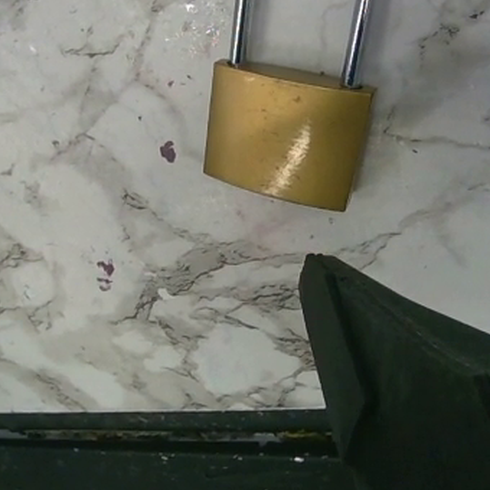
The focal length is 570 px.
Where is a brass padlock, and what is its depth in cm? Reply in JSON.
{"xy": [287, 128], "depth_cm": 19.7}
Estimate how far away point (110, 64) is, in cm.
23.9
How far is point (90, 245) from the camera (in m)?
0.289
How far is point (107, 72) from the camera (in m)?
0.241
